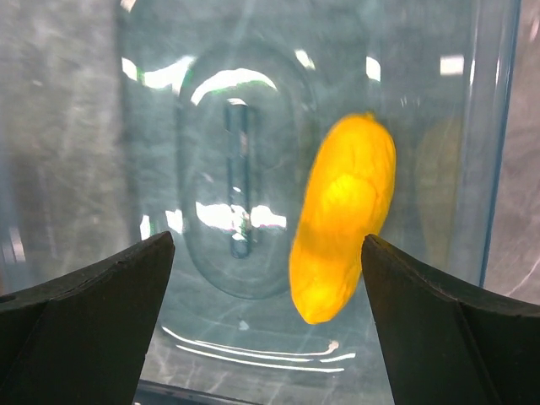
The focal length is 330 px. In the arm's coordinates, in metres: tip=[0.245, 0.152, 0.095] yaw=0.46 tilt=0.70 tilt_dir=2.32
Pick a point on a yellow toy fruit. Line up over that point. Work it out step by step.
Yellow toy fruit: pixel (349, 191)
Where the gripper would land: (298, 204)
Gap right in the image ≈ 0.036 m
Gap up in the image ≈ 0.018 m
Image right, in the arm's axes = (cos(yaw), sin(yaw)) = (cos(0.46), sin(0.46)) = (0.896, 0.444)
Image up, in the arm's axes = (-sin(yaw), cos(yaw)) = (-0.444, 0.896)
Move = gap right × image right + gap up × image up = 0.036 × (0.896, 0.444) + 0.018 × (-0.444, 0.896) = (0.024, 0.032) m
Target = tip + move = (0.245, 0.152) + (0.024, 0.032) = (0.269, 0.184) m
Distance to move = √(0.024² + 0.032²) = 0.040 m
Lined up before moving (within 0.02 m)? 0.040 ≥ 0.02, so no
